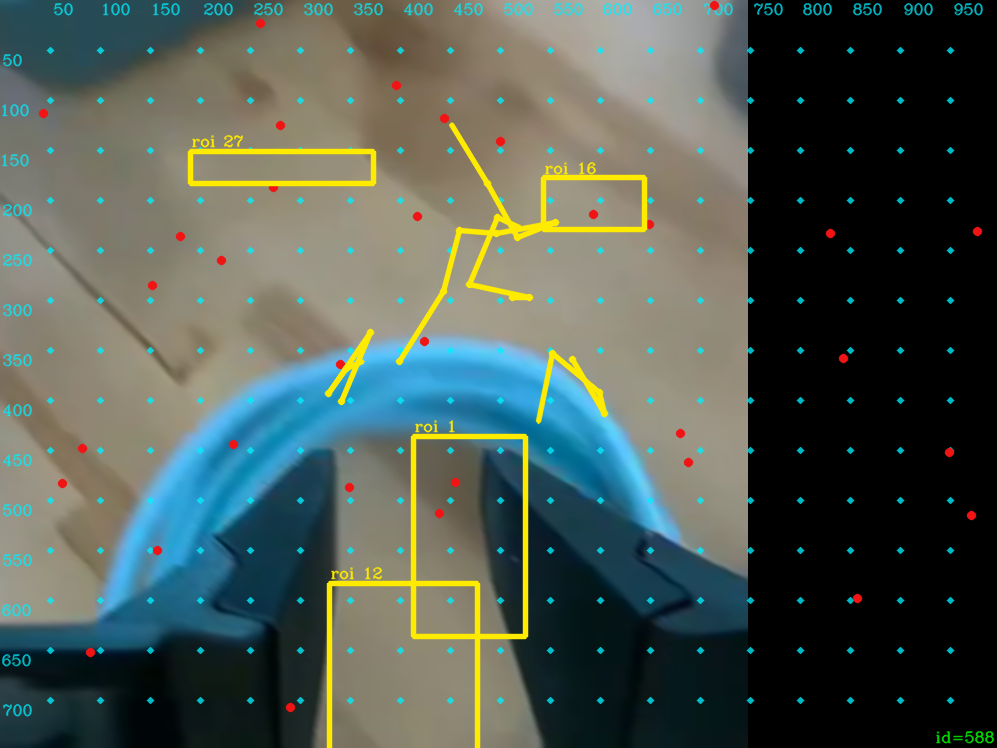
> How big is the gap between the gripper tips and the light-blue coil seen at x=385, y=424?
Looks like 0.077 m.
